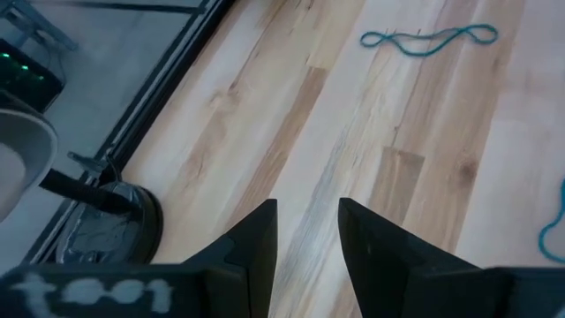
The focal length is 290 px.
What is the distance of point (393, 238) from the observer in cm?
7.2

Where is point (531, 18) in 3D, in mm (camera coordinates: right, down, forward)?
(258, -149, 296)

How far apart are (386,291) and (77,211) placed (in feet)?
1.260

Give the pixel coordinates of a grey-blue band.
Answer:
(429, 39)

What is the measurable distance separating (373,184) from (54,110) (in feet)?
8.898

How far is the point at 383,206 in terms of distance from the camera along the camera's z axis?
0.263 metres

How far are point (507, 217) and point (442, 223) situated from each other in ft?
0.156

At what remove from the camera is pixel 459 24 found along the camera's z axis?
32.2cm

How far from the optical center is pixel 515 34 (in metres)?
0.295

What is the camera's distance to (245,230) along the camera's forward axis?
0.077m

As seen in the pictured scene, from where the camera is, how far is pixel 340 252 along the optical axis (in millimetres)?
257

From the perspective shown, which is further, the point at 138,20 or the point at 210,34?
the point at 138,20

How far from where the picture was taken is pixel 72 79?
2.309m

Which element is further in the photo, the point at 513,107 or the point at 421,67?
the point at 421,67

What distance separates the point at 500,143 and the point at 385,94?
0.117m

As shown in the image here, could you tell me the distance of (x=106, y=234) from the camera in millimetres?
313

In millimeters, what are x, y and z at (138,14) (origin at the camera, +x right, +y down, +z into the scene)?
(-1265, -1274, 2448)

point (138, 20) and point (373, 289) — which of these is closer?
point (373, 289)
